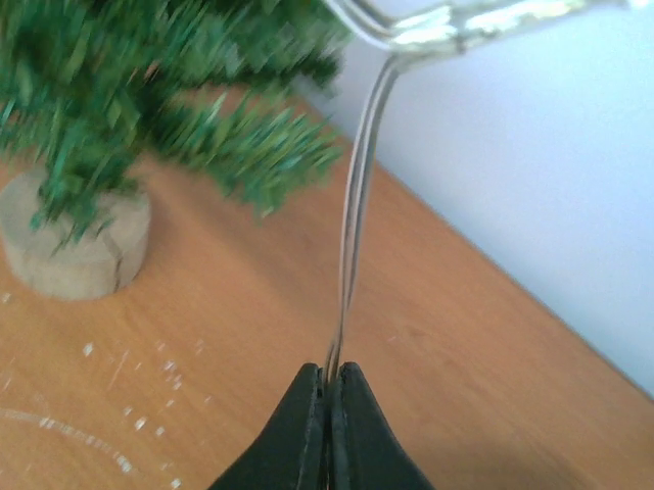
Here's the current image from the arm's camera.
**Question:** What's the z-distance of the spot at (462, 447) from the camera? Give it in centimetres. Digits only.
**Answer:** 35.7

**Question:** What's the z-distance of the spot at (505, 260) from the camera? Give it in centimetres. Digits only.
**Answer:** 56.1

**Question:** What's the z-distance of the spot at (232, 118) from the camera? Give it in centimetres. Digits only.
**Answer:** 15.7

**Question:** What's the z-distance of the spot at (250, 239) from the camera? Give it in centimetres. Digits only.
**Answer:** 39.4

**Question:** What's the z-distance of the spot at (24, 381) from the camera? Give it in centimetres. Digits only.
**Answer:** 25.2

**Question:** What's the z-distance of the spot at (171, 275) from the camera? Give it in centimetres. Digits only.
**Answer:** 33.6

